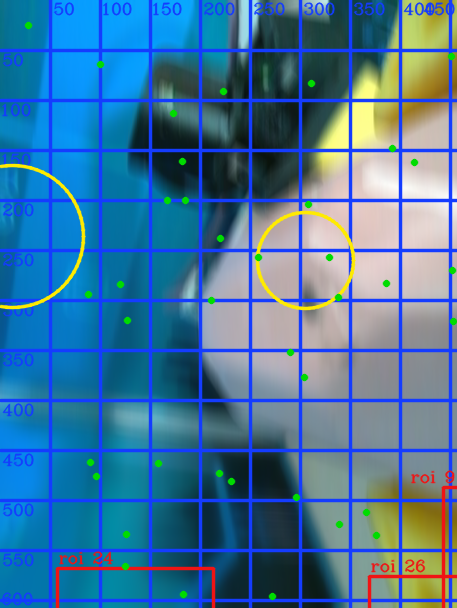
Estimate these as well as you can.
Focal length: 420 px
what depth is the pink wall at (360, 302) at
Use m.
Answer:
0.07 m
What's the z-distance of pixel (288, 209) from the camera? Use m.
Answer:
0.10 m
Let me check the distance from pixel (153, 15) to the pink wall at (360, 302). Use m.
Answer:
0.72 m
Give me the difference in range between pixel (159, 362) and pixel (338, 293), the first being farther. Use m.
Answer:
0.80 m
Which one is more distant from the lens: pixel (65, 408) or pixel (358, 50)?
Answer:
pixel (65, 408)
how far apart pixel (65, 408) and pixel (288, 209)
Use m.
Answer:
0.86 m
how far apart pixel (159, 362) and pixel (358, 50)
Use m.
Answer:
0.66 m
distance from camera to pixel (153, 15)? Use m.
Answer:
0.63 m
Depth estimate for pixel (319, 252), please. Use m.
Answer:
0.08 m
